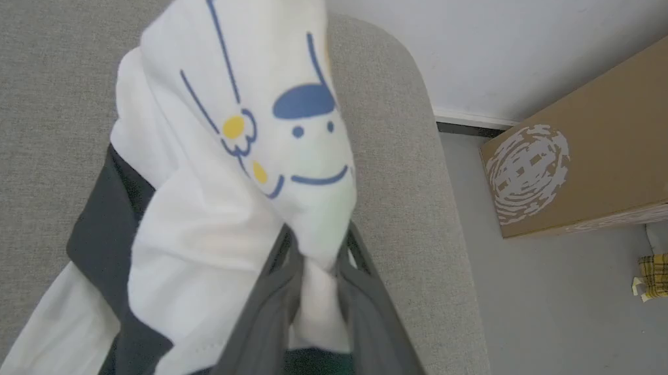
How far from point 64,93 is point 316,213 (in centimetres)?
22.4

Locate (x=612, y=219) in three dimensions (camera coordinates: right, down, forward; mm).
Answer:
(499, 57, 587)

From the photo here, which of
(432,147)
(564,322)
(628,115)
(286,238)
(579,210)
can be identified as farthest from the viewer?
(564,322)

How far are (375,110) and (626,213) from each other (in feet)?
1.762

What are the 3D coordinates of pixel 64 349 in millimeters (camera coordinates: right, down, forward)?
(-139, 84, 157)

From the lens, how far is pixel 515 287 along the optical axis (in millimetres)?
709

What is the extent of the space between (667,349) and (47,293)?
121.3 cm

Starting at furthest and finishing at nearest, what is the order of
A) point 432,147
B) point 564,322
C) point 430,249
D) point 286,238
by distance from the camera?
point 564,322, point 432,147, point 430,249, point 286,238

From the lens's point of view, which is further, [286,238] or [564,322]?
[564,322]

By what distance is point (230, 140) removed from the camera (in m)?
0.085

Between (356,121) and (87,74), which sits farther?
(356,121)

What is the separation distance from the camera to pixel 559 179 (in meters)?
0.632

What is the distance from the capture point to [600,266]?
80.4 cm

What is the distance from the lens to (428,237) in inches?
10.86

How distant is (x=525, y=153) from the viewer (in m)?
0.698

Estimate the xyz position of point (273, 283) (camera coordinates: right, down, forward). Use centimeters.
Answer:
(-1.4, 2.2, 7.3)

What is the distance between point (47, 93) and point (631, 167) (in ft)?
2.369

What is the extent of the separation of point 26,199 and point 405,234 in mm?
254

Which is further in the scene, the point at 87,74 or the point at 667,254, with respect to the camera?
the point at 667,254

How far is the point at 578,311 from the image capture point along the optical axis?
2.424 ft

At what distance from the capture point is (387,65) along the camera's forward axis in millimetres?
350

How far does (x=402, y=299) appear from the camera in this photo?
0.800 feet

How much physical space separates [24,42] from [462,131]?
2.611 ft
